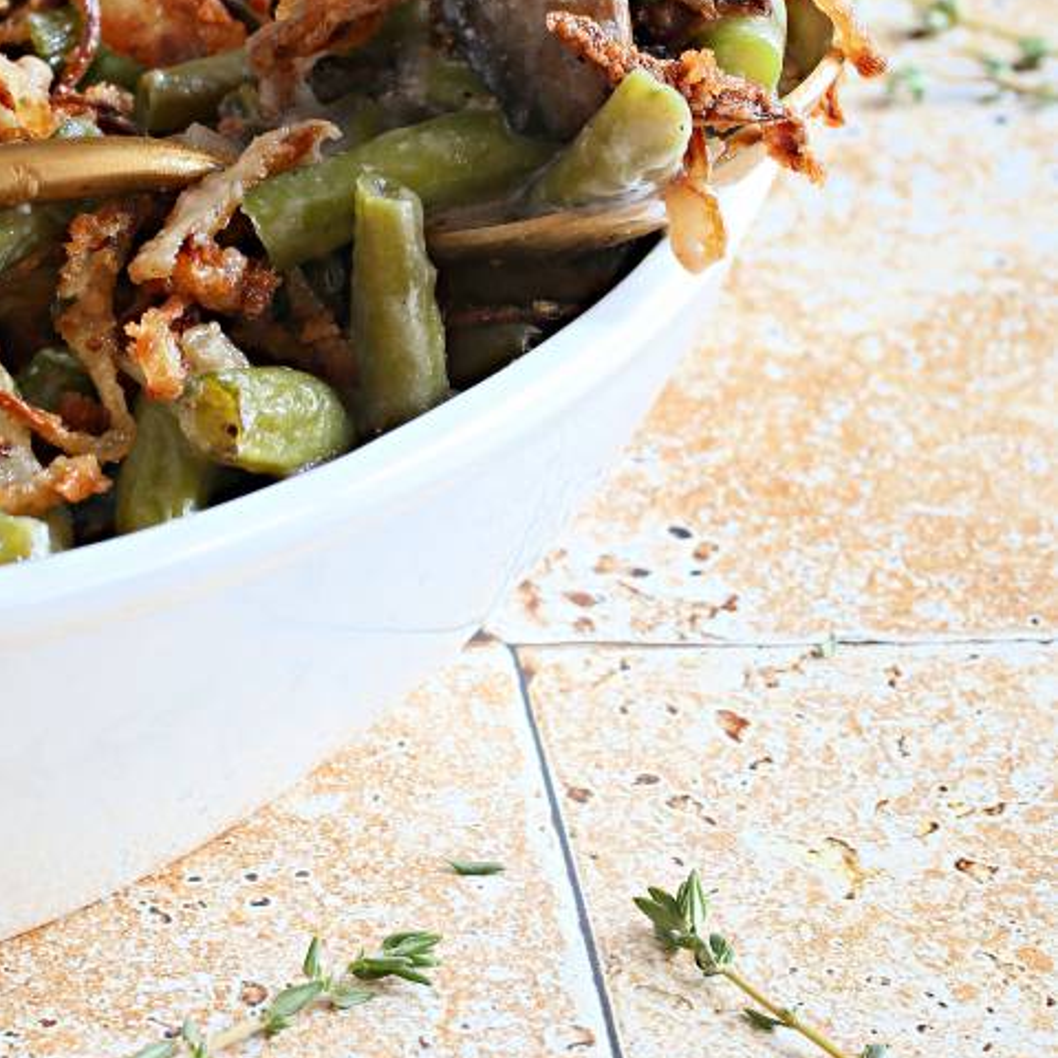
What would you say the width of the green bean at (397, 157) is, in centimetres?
0.9 cm

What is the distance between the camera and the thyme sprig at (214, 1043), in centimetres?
39.6 cm

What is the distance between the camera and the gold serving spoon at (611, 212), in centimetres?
39.1 cm

